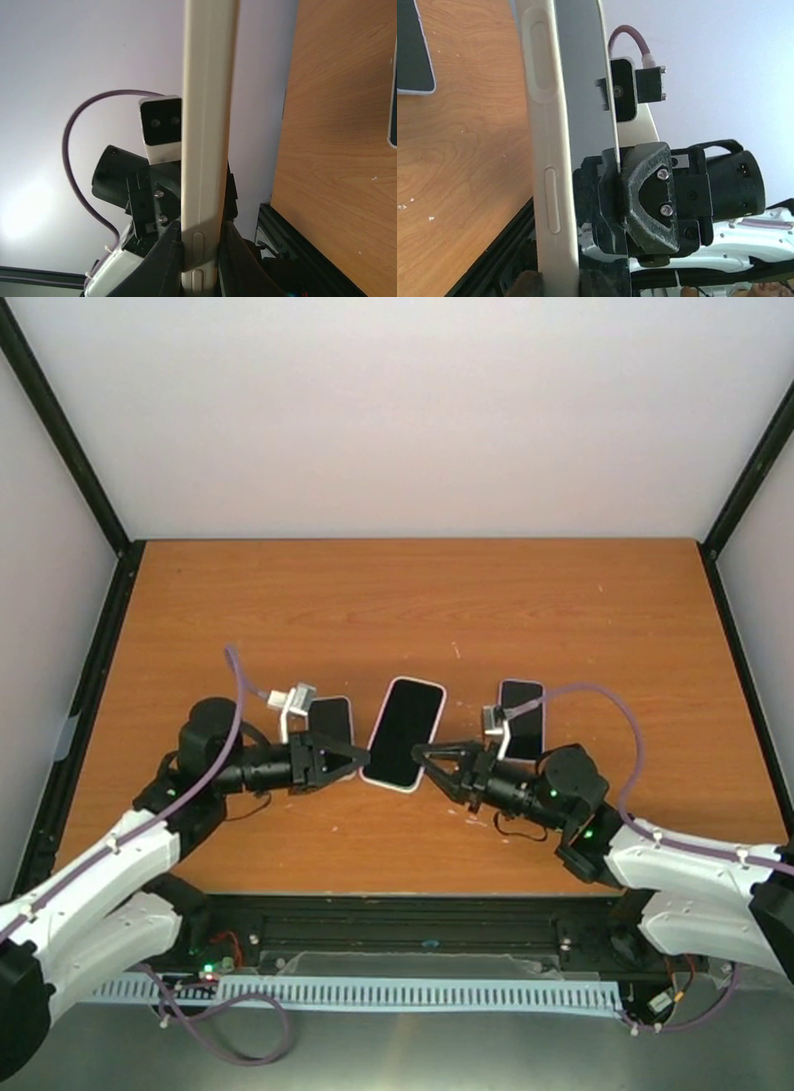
(1) fingers -> the cream phone case at (548,133): lateral, vertical, depth? [cm] A rough figure will do. Reply in plain English.
Solution: To land the fingertips on the cream phone case at (548,133), translate the gripper 0cm to the left, 4cm up and 1cm forward.
